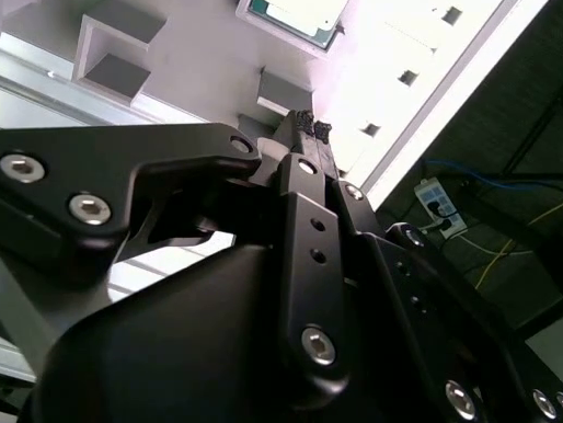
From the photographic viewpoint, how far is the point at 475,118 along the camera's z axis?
45.56 inches

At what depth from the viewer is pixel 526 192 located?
4.173 ft

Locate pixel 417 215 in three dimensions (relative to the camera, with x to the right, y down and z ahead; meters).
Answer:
(0.424, 0.012, 1.367)

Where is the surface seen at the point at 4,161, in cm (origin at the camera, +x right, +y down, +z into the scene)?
(-4.7, -0.8, 7.2)

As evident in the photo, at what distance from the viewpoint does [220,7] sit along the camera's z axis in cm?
23.9

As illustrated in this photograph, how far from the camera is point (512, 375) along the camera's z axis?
0.312 ft

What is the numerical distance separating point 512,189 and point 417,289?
132.0cm

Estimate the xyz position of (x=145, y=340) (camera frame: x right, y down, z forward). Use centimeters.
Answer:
(-2.0, 1.9, 6.3)

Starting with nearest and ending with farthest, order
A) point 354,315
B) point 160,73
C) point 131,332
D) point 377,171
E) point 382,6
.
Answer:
point 131,332
point 354,315
point 382,6
point 160,73
point 377,171

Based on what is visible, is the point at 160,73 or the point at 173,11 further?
the point at 160,73

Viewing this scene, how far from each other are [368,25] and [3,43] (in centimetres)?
21.8

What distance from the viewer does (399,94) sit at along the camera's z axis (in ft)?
0.900

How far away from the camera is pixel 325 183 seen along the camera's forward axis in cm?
13.9

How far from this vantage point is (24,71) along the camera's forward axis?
0.269 metres

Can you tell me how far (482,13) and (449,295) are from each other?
7.79 inches

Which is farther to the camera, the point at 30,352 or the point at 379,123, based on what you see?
the point at 379,123

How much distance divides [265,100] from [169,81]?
73mm

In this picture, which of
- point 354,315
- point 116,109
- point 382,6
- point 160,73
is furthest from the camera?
point 116,109

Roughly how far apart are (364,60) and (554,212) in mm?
1304

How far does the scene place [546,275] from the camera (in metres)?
1.485

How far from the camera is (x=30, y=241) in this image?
6.9cm

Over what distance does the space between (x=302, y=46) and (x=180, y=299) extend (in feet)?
0.646

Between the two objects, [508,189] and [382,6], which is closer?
[382,6]
